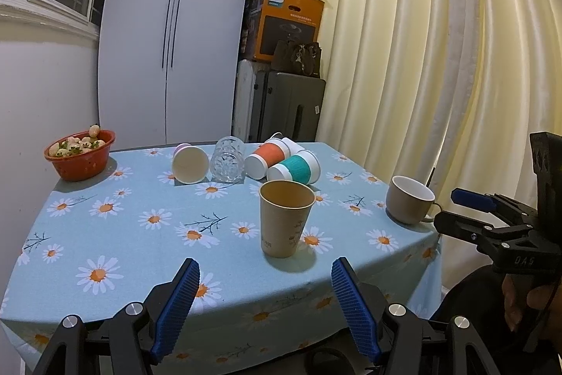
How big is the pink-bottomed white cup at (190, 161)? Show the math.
Actual span ~ 7.7 cm
Edge pixels: (190, 144), (190, 184)
Span in pixels = 184 - 144 = 40 px
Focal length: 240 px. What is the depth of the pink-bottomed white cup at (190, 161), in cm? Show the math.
Distance from the camera = focal length * actual span / span in pixels = 240 * 7.7 / 40 = 46.2 cm
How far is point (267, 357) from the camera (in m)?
0.376
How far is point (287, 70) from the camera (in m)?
1.257
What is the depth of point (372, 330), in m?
0.069
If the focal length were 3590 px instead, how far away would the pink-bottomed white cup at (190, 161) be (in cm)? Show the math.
Distance from the camera = focal length * actual span / span in pixels = 3590 * 7.7 / 40 = 691.1 cm
